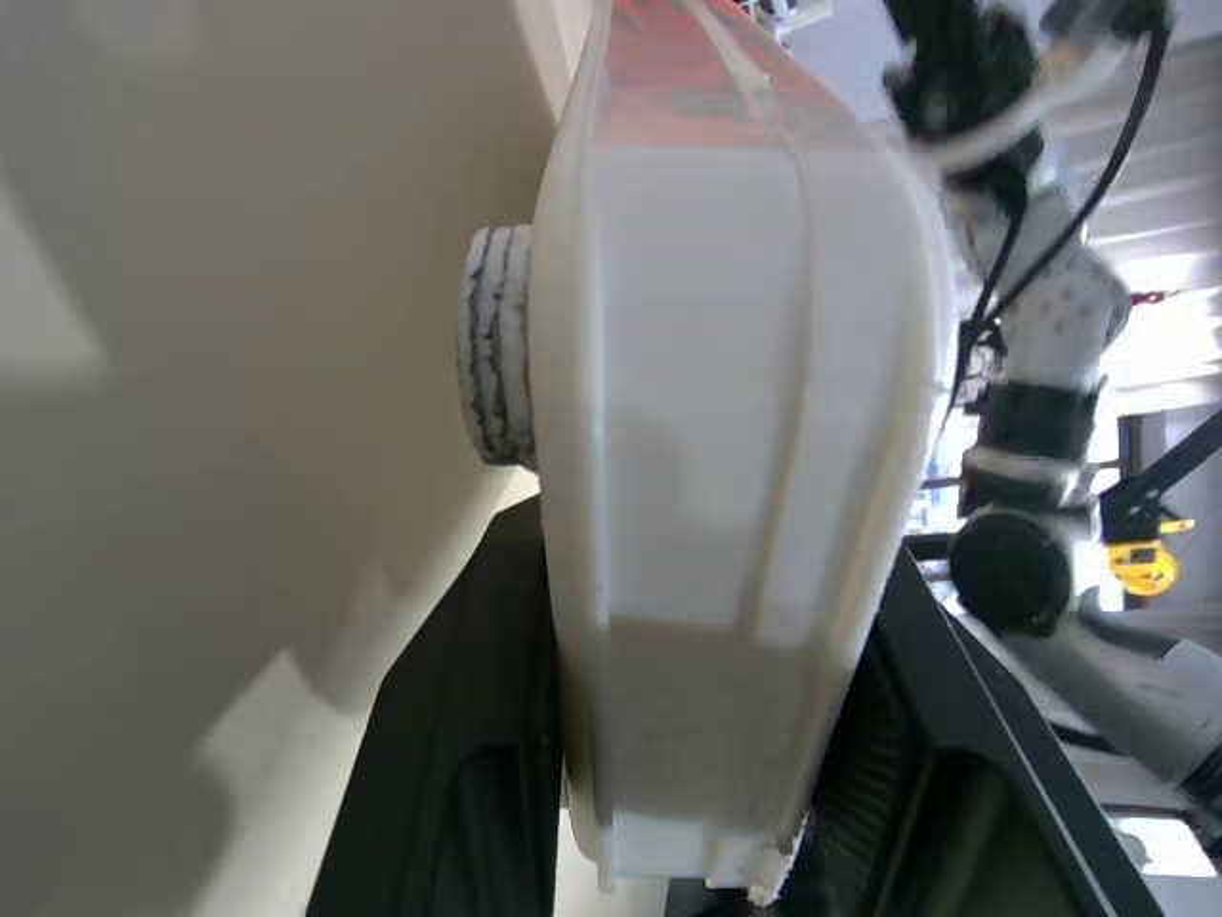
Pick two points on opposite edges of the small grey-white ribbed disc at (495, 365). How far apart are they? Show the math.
True span ≈ 2.0 cm
Edge pixels: (493, 228), (497, 465)
Span in the image = √((497 - 493)² + (465 - 228)²) = 237 px
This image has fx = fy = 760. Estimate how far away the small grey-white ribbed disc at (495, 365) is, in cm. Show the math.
Distance = focal length · true span / span in the image = 760 · 2.0 / 237 = 6.4 cm
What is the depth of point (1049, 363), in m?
0.341
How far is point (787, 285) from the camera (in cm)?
5.1
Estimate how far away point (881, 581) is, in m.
0.056
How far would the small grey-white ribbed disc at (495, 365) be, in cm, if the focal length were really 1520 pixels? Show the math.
Distance = focal length · true span / span in the image = 1520 · 2.0 / 237 = 12.8 cm
